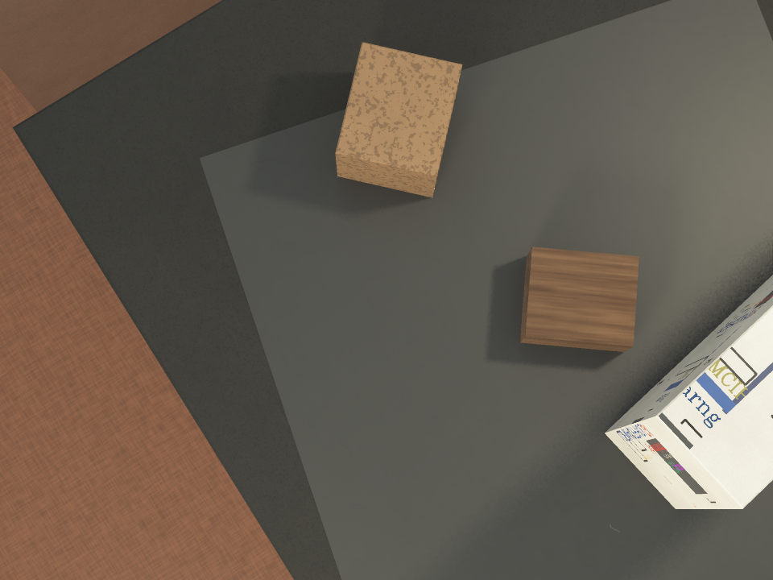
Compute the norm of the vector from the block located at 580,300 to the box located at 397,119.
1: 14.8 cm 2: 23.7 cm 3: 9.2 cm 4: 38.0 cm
1
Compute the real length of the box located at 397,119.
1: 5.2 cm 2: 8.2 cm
2
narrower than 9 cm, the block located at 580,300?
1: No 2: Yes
2
